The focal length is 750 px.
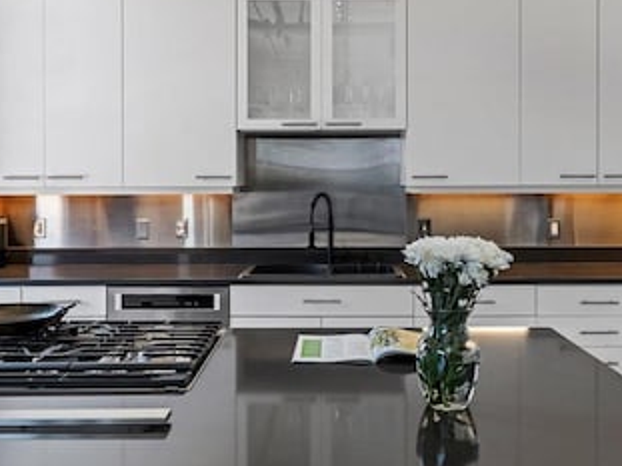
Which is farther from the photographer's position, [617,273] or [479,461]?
[617,273]

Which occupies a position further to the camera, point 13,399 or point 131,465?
point 13,399

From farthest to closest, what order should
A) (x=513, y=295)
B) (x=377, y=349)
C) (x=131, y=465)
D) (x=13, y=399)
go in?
(x=513, y=295), (x=377, y=349), (x=13, y=399), (x=131, y=465)

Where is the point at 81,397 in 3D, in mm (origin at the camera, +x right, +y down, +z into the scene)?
(-429, 303, 1405)

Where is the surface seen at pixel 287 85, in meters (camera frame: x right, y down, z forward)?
(-0.12, -0.73, 3.63)

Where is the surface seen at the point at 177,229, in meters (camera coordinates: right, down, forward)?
(-0.72, -0.03, 3.99)

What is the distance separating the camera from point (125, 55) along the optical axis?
3554 millimetres

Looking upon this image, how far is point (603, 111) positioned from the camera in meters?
3.65

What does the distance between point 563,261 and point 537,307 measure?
695mm

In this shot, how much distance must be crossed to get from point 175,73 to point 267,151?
2.21ft

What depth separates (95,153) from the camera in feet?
11.8

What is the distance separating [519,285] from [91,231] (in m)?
2.20

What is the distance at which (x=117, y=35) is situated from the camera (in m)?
3.55

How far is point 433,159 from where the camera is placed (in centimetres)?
364

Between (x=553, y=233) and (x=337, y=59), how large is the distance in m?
1.50

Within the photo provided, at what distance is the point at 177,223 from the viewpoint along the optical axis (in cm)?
399

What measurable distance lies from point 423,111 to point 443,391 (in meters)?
2.45

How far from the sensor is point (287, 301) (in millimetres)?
3403

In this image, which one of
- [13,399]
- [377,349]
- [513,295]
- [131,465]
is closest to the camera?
[131,465]

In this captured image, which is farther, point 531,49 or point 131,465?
point 531,49

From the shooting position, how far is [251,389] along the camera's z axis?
150cm

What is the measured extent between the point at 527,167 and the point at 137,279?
6.37ft

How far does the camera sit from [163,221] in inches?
157
